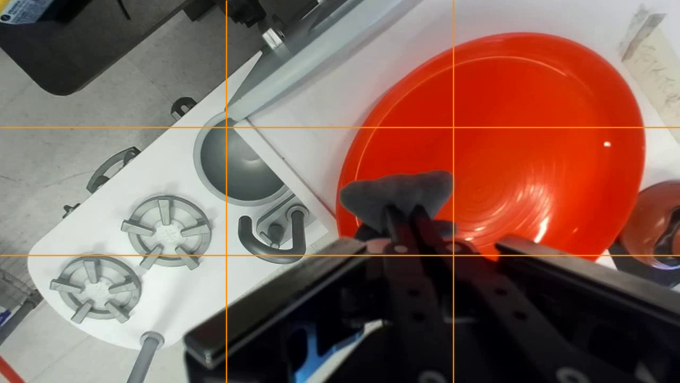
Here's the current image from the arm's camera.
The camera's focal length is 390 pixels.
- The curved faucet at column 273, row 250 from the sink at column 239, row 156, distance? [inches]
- 8.1 in
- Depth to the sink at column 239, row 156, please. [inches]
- 25.5 in
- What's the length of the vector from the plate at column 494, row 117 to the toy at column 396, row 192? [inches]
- 3.8 in
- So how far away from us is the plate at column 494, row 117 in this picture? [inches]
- 9.0 in
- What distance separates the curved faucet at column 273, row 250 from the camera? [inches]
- 20.2 in
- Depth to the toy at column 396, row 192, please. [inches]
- 6.8 in
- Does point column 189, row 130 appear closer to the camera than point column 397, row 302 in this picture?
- no
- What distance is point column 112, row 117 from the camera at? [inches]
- 38.2 in
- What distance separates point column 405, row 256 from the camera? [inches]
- 4.8 in
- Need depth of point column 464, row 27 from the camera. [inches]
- 8.2 in
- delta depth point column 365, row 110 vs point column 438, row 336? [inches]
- 5.7 in
